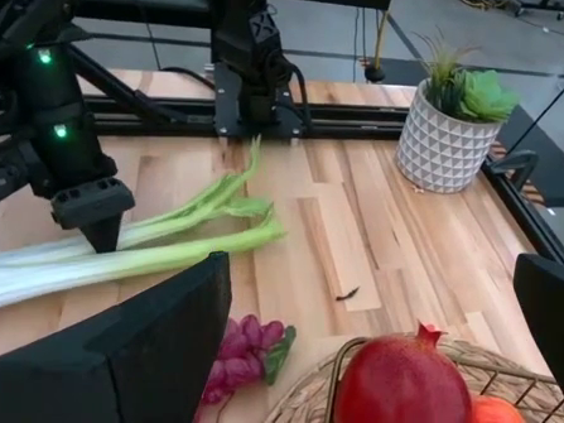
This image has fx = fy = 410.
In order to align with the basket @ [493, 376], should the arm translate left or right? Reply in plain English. Horizontally, the basket @ [493, 376] is offset from the gripper to the right.
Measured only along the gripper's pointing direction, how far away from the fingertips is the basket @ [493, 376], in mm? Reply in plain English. In the pointing direction, the distance still to close between the jaws and the basket @ [493, 376] is 129 mm.
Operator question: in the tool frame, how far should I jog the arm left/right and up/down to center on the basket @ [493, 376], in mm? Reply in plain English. To center the basket @ [493, 376] on the tool axis, the gripper moves 97 mm right and 163 mm down.
